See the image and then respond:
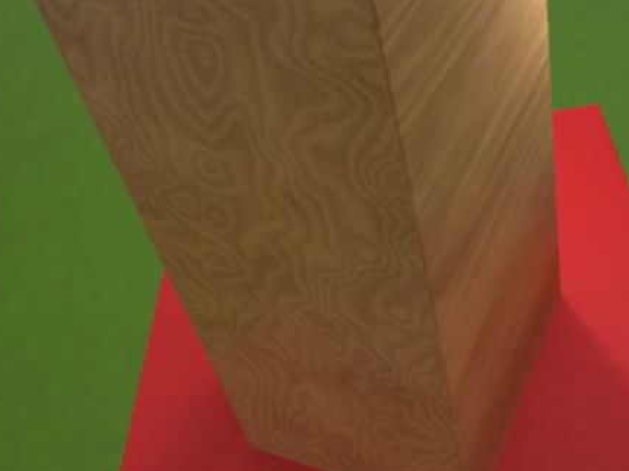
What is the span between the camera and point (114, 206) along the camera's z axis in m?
2.582

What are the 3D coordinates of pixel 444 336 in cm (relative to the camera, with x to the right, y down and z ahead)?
(10.0, 7.8, 66.7)

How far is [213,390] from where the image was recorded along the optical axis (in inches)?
40.66

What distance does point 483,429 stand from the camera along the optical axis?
0.814 m

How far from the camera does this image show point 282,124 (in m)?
0.568

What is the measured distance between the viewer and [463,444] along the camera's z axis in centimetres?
76.2

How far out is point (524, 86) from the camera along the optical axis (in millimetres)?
745

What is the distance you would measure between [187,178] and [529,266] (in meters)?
0.379

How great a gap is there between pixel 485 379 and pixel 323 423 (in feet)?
0.540

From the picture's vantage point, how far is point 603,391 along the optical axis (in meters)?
0.911

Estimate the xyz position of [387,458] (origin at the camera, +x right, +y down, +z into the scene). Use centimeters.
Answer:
(7.0, 21.5, 83.2)

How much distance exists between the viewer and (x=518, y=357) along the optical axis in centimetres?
88.8

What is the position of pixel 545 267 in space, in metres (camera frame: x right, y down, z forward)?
(0.248, 0.035, 0.925)

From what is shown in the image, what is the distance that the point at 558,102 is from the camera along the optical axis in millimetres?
2469
